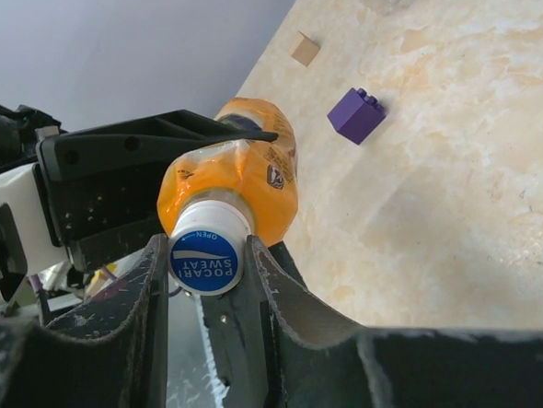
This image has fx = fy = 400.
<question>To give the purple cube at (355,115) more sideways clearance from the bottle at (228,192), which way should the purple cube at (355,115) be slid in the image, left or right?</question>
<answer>right</answer>
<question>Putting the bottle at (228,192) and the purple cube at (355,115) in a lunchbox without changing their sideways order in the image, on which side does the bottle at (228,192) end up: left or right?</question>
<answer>left</answer>
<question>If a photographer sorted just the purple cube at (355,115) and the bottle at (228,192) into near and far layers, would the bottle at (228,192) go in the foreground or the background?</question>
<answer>the foreground</answer>
